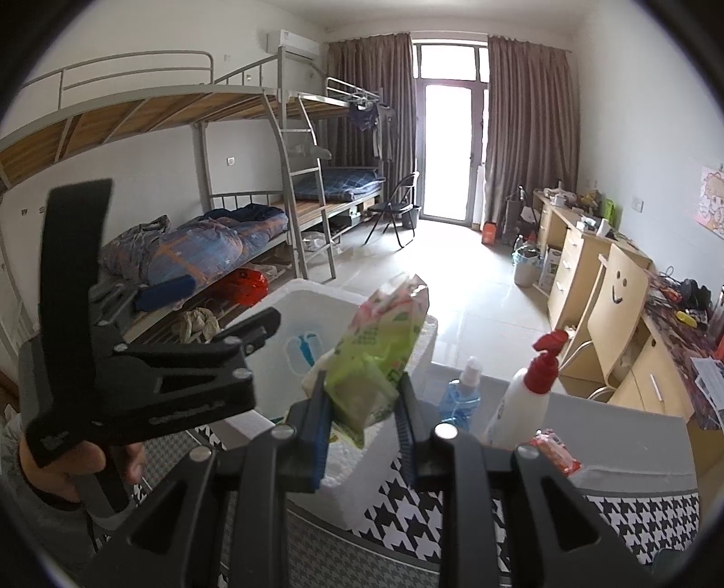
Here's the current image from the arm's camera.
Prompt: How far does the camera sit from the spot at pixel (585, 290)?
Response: roughly 4.1 feet

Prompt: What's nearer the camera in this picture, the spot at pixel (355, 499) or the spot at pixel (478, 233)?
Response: the spot at pixel (355, 499)

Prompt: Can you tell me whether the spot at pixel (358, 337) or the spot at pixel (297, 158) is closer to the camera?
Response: the spot at pixel (358, 337)

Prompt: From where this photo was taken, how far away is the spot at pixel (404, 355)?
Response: roughly 0.3 feet

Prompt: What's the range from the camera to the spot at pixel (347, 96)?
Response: roughly 6.9 feet

